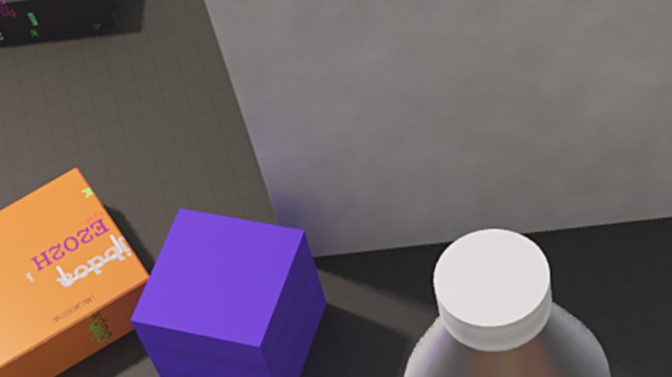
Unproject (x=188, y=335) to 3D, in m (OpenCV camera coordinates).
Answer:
(-0.056, 0.056, 0.564)

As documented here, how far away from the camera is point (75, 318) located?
60.6 centimetres

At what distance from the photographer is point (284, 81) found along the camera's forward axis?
54.6 cm

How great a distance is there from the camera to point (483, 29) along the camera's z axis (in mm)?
527

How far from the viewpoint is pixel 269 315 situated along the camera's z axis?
0.560 m

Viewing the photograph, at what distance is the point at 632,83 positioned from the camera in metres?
0.553

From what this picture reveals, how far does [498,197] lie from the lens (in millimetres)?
607

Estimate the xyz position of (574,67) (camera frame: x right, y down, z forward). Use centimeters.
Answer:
(8.6, -4.4, 54.5)

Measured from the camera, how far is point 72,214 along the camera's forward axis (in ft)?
2.095

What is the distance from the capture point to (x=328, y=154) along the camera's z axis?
22.88 inches

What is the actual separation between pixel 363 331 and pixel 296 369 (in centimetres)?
3.3
